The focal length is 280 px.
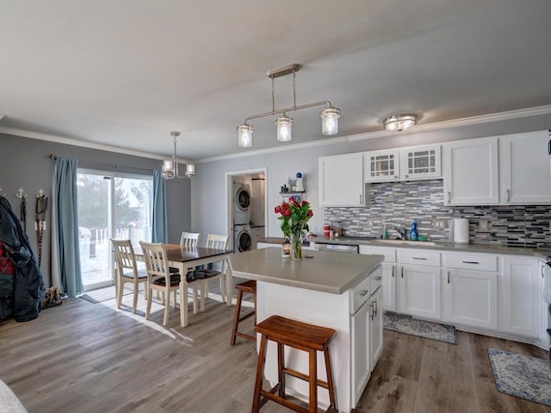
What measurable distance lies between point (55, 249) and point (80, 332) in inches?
61.1

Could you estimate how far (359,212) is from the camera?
4.15 m

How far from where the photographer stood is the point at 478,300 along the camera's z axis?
9.65ft

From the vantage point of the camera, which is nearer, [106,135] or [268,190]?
[106,135]

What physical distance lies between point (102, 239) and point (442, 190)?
5145 millimetres

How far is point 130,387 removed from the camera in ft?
6.84

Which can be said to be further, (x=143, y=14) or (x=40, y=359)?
(x=40, y=359)

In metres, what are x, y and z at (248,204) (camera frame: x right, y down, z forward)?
(-0.61, -0.04, 6.25)

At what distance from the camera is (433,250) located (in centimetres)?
313

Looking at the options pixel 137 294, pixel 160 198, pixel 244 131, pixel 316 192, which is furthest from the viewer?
pixel 160 198

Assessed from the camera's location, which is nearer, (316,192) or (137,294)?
(137,294)

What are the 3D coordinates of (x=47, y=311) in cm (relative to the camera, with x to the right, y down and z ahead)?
(-289, 134, 352)

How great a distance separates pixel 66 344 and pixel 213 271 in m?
1.73

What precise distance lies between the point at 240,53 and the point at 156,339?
2.73 meters

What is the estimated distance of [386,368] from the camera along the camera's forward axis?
235 centimetres

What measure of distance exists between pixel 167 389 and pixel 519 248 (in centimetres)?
371

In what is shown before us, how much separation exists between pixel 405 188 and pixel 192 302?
328 centimetres

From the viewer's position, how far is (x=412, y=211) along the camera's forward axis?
3.77 m

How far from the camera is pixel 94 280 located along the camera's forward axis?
458 centimetres

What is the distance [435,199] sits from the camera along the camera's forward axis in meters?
3.62

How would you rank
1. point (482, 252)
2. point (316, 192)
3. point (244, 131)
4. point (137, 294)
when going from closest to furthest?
point (244, 131) → point (482, 252) → point (137, 294) → point (316, 192)

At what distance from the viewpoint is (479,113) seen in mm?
3228

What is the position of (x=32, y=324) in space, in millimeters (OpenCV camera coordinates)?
(-2764, 1342, 3145)
